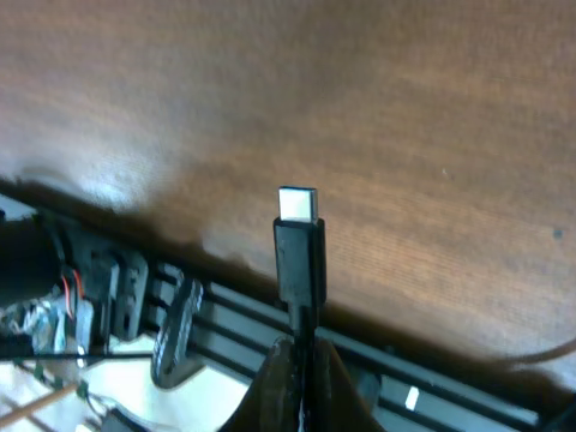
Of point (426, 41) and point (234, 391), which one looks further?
point (234, 391)

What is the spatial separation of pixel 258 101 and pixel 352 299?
14.3cm

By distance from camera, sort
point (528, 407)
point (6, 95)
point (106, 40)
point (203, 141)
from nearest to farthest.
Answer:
point (528, 407)
point (203, 141)
point (106, 40)
point (6, 95)

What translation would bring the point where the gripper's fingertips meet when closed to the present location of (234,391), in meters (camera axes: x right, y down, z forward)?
(-0.043, 0.091, 0.185)

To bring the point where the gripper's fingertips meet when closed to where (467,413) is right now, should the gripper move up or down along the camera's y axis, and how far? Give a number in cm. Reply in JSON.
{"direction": "down", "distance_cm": 7.2}

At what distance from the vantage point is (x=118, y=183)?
0.315 meters

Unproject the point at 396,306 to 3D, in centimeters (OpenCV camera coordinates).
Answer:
(6.6, 5.5, 23.3)

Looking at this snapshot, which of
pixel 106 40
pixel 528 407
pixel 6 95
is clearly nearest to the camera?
pixel 528 407

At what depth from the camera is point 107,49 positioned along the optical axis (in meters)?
0.309

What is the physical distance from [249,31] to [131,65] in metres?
0.102

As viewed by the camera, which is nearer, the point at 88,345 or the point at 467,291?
the point at 467,291

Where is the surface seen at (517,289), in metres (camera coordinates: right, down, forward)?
(0.126, 0.040, 0.206)

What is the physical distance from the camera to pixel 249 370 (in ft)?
0.854

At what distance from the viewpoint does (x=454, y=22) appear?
8.17 inches

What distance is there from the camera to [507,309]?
20.8cm

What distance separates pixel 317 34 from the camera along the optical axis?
24.0 centimetres

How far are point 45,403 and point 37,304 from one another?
174.5cm

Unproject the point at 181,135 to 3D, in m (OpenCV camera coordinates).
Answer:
(-0.077, -0.059, 0.287)

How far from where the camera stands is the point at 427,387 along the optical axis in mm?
214

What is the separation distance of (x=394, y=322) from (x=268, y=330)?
0.079 m

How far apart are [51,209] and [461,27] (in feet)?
1.138

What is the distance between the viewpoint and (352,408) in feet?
0.199

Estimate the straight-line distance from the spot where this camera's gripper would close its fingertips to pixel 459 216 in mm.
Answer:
155

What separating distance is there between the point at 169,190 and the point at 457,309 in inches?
8.40

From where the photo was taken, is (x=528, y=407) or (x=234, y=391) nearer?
(x=528, y=407)

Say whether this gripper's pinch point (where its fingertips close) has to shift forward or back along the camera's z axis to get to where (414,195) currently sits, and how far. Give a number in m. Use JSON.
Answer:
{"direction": "forward", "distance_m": 0.129}

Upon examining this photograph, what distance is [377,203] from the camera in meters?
0.233
